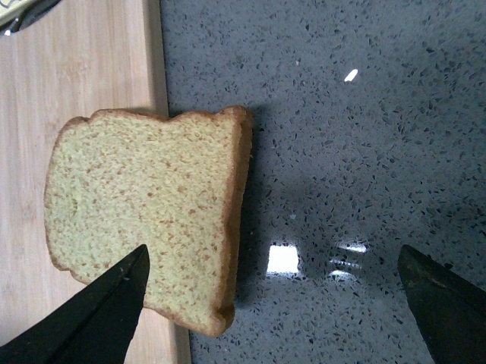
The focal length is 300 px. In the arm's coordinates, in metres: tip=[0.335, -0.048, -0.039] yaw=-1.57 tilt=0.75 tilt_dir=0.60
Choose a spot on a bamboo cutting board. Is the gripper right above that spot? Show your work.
Bamboo cutting board: pixel (89, 57)
Where the gripper would land: (312, 238)
Error right in the picture ≈ -0.148 m
Error up in the picture ≈ 0.117 m
Picture right, in the arm's axes = (cos(yaw), sin(yaw)) = (cos(-1.57), sin(-1.57)) = (0.001, -1.000)
Picture up, in the arm's axes = (-sin(yaw), cos(yaw)) = (1.000, 0.001)
Move = error right · picture right + error up · picture up = -0.148 · (0.001, -1.000) + 0.117 · (1.000, 0.001) = (0.117, 0.148) m
Goal = tip + move = (0.335, -0.048) + (0.117, 0.148) = (0.452, 0.100) m
Length of the move = √(0.117² + 0.148²) = 0.189 m
Lined up (within 0.02 m)? 0.189 ≥ 0.02, so no
